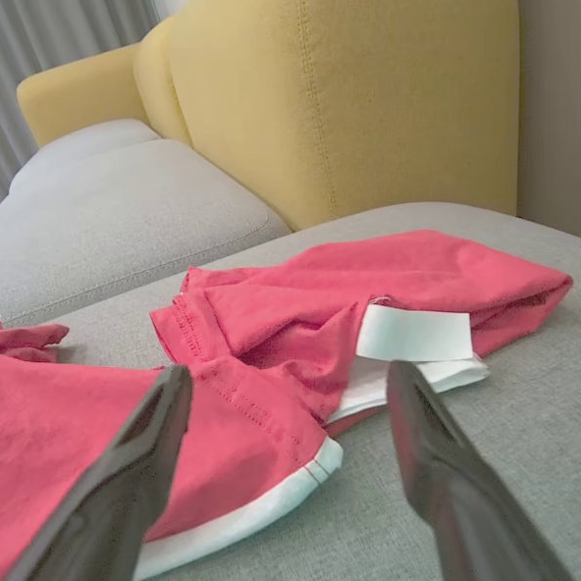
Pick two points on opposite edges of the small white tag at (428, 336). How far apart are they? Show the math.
True size ~ 5.6 cm
Opposite edges: (360, 330), (471, 341)
Apparent size = sqrt((471 - 360)**2 + (341 - 330)**2) = 112 px
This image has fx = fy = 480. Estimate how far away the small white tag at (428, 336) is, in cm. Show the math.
Depth = focal length * true size / apparent size = 480 * 5.6 / 112 = 24.0 cm
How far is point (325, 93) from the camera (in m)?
0.548
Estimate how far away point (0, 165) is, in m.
3.136
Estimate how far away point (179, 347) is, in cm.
26.1
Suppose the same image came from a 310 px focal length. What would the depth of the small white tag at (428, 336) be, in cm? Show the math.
Depth = focal length * true size / apparent size = 310 * 5.6 / 112 = 15.5 cm
